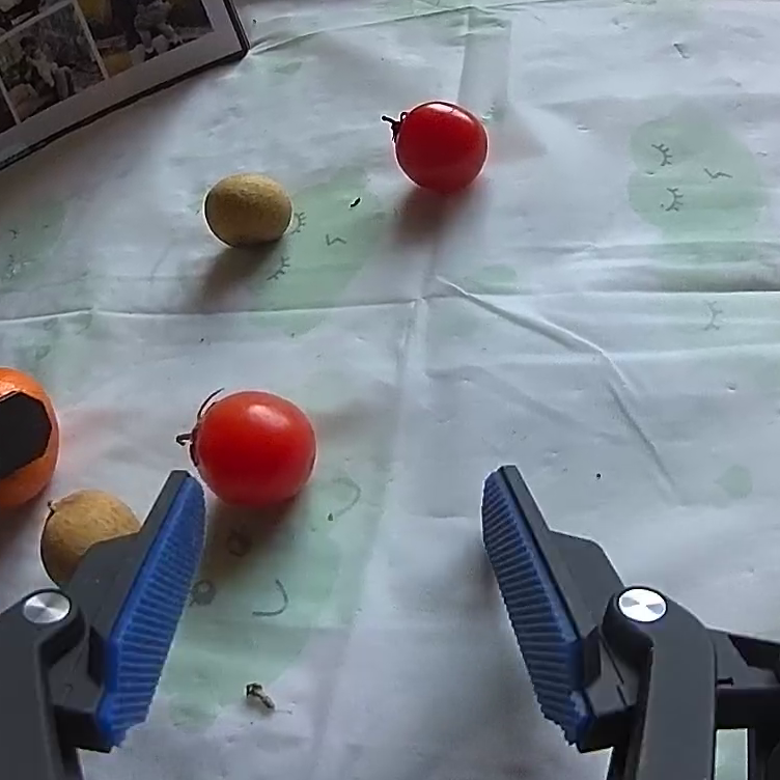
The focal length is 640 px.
**Question:** How far off is the greenish fruit from whoever took this picture? I need it in cm. Number only.
**Answer:** 20

**Question:** Width of the red tomato please. I need it in cm. Number only.
**Answer:** 3

**Question:** Next, the distance between the round table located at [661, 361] and the greenish fruit located at [248, 212]. I need it in cm. Number only.
**Answer:** 13

